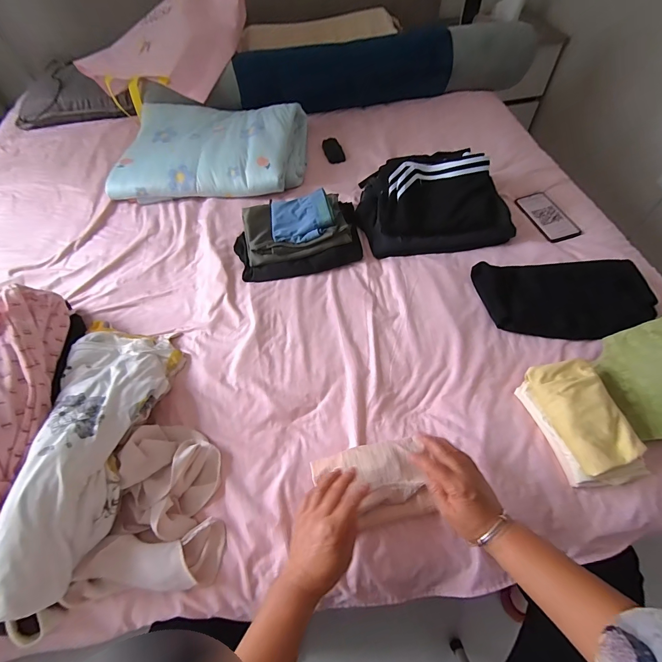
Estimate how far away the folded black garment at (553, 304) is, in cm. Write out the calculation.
Opposite edges: (482, 302), (656, 299)
Real span parallel to the image plane ≈ 34.2 cm
Span in the image = √((656 - 482)² + (302 - 299)²) = 174 px
Focal length ≈ 350 px
Depth = focal length · real span / span in the image = 350 · 34.2 / 174 = 68.8 cm
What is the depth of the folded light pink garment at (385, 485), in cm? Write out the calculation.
Opposite edges: (311, 476), (419, 448)
Real span parallel to the image plane ≈ 16.7 cm
Span in the image = √((419 - 311)² + (476 - 448)²) = 112 px
Depth = focal length · real span / span in the image = 350 · 16.7 / 112 = 52.2 cm
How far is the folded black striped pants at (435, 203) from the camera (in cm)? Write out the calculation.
Opposite edges: (356, 221), (505, 202)
Real span parallel to the image plane ≈ 35.3 cm
Span in the image = √((505 - 356)² + (221 - 202)²) = 150 px
Depth = focal length · real span / span in the image = 350 · 35.3 / 150 = 82.4 cm
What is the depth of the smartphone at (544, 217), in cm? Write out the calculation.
Opposite edges: (525, 195), (568, 239)
Real span parallel to the image plane ≈ 14.8 cm
Span in the image = √((568 - 525)² + (239 - 195)²) = 62 px
Depth = focal length · real span / span in the image = 350 · 14.8 / 62 = 83.5 cm
